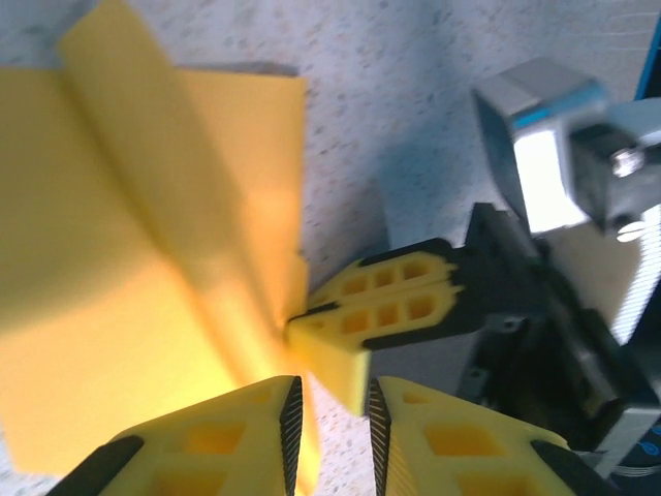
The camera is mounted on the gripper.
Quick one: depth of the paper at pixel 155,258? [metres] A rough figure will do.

Approximately 0.11 metres

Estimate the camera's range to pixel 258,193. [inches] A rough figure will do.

Approximately 5 inches

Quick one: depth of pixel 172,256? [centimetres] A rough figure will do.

Approximately 11 centimetres

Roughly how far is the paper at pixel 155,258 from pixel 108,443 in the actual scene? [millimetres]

Approximately 61 millimetres

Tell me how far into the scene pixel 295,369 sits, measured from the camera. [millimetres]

Approximately 162 millimetres

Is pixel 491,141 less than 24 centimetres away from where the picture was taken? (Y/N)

Y

